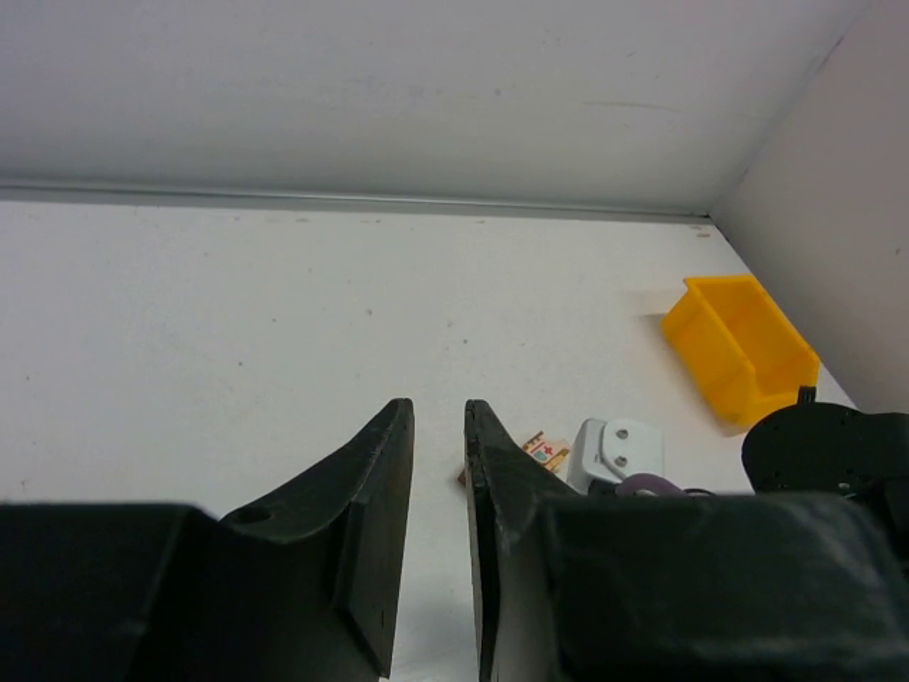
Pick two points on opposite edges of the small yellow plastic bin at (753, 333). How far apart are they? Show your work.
Physical size ≈ 13.2 cm
Edges: (695, 377), (779, 310)
Size in pixels = √((779 − 695)² + (377 − 310)²) = 107 px
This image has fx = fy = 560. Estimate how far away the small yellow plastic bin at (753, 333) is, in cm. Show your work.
Distance from the camera = focal length × physical size ÷ size in pixels = 560 × 13.2 ÷ 107 = 69.1 cm
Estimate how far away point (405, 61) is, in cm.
58.7
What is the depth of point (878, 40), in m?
0.70
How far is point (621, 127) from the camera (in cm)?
74.2
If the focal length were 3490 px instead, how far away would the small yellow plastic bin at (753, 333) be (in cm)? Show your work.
Distance from the camera = focal length × physical size ÷ size in pixels = 3490 × 13.2 ÷ 107 = 430.5 cm
